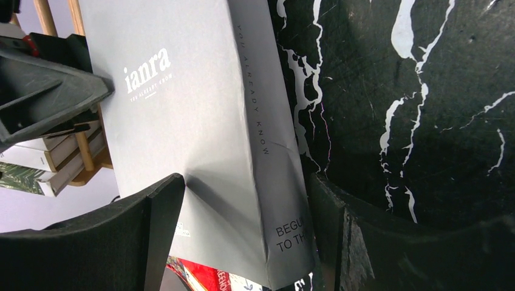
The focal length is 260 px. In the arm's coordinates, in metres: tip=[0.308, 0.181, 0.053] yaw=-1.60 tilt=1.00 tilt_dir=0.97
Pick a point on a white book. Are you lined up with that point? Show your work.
White book: pixel (36, 159)
Going straight down, the gripper lands at: (244, 179)
Gap right in the picture ≈ -0.398 m
Gap up in the picture ≈ -0.102 m (as if seen from straight overhead; perspective puts the point's pixel above the landing spot)
Picture right, in the arm's axes = (cos(yaw), sin(yaw)) = (cos(-1.60), sin(-1.60)) = (-0.029, -1.000)
Picture up, in the arm's axes = (-sin(yaw), cos(yaw)) = (1.000, -0.029)
Move = gap right × picture right + gap up × picture up = -0.398 × (-0.029, -1.000) + (-0.102) × (1.000, -0.029) = (-0.090, 0.401) m
New position = tip + move = (0.308, 0.181) + (-0.090, 0.401) = (0.218, 0.582) m
Length of the move = √((-0.090)² + 0.401²) = 0.411 m
Lined up (within 0.02 m)? 0.411 ≥ 0.02, so no
